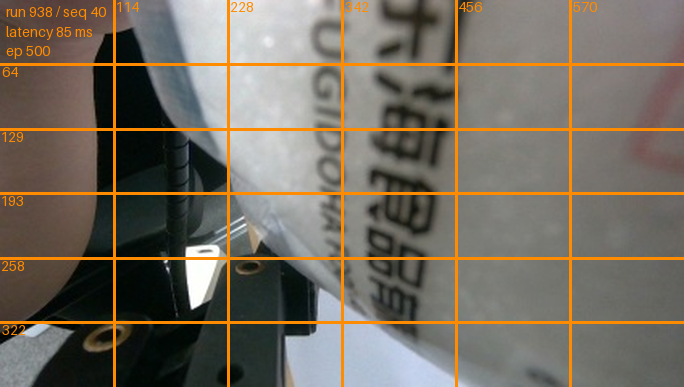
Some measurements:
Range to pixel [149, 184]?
0.278 metres.
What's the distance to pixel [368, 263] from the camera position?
0.063 metres.
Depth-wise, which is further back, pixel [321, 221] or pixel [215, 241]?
Pixel [215, 241].
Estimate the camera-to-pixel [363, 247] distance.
0.062 metres.
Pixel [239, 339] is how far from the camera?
0.067 metres.
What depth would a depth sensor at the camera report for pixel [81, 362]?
0.063 metres.
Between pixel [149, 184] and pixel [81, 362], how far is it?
0.243 metres.
